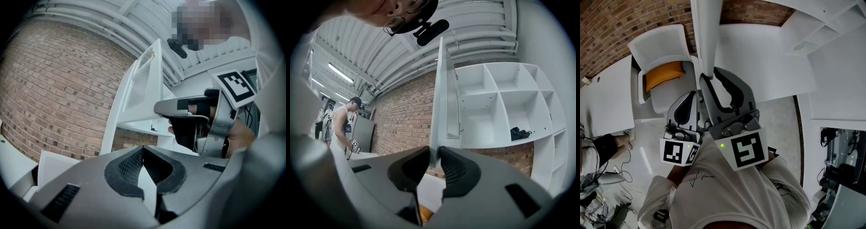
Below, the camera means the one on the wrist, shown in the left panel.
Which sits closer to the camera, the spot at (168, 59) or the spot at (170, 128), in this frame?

the spot at (170, 128)

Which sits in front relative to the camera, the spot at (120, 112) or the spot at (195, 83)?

the spot at (120, 112)

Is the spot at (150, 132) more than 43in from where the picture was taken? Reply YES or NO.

NO

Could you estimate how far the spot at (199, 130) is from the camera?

4.5in

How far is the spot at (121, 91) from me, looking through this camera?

20.0in

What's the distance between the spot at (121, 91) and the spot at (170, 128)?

18.6in

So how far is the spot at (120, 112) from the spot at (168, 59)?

52.3in

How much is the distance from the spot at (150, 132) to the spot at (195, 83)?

64.4in

